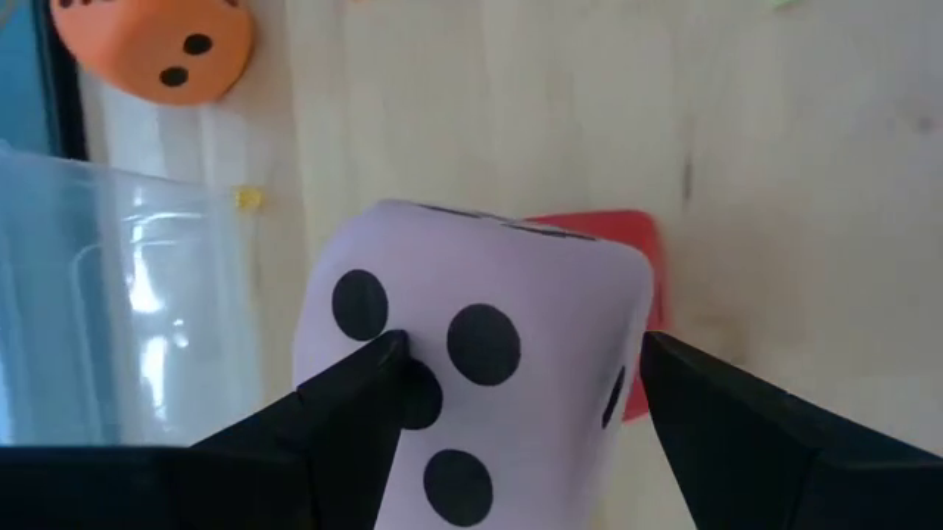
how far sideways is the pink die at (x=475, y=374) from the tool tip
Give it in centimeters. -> 1.0 cm to the left.
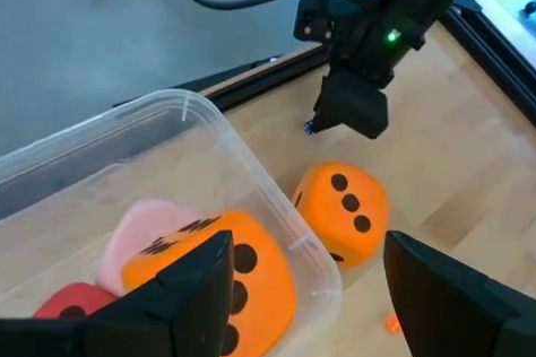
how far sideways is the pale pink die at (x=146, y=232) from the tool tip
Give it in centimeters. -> 10.3 cm to the left.
